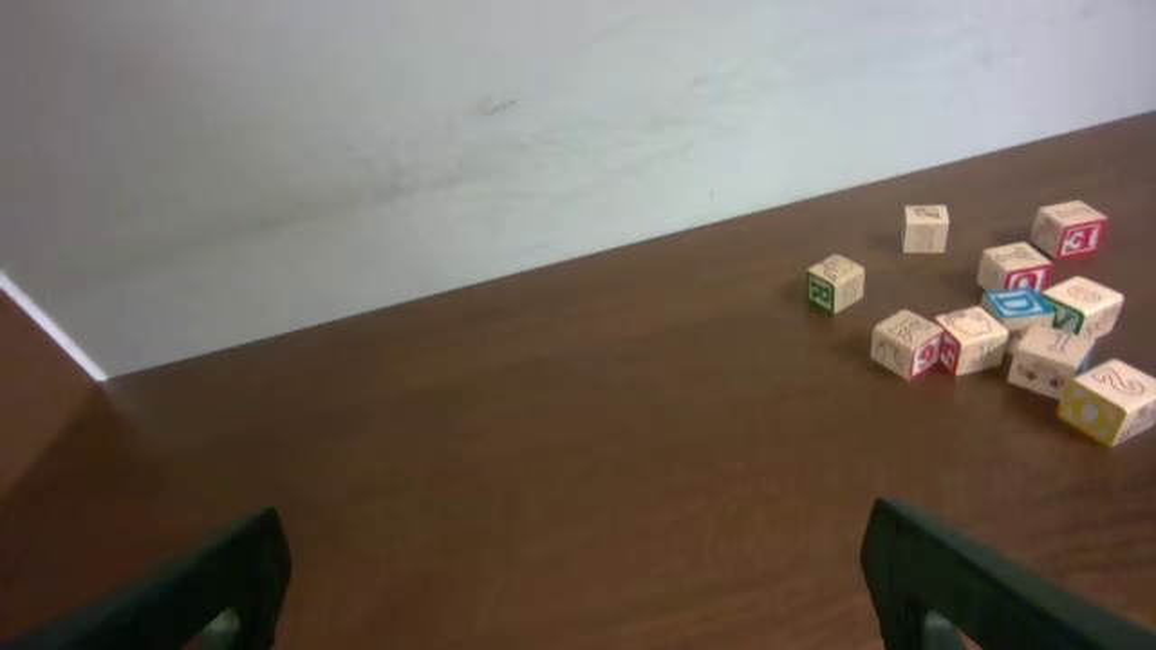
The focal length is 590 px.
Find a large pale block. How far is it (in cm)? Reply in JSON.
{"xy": [837, 277], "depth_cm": 44.2}
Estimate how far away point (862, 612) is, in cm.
28.0
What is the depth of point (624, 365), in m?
0.464
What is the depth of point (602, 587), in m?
0.324
